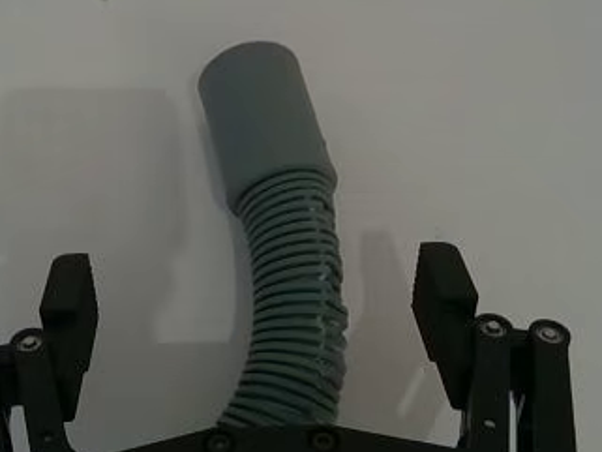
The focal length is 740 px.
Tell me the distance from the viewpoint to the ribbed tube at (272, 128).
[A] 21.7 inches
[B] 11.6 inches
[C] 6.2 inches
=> C
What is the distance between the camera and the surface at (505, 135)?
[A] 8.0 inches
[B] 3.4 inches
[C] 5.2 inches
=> A
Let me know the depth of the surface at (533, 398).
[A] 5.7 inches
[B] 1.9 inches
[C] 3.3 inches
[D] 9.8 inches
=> A
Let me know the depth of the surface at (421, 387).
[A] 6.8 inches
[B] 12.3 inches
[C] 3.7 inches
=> A
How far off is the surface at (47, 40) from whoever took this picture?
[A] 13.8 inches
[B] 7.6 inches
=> B
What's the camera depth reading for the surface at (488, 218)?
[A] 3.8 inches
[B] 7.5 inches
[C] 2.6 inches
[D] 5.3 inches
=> B
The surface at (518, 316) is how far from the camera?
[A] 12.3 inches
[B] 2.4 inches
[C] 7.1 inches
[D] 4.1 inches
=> C
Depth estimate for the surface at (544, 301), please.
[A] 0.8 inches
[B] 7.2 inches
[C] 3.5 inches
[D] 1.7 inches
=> B
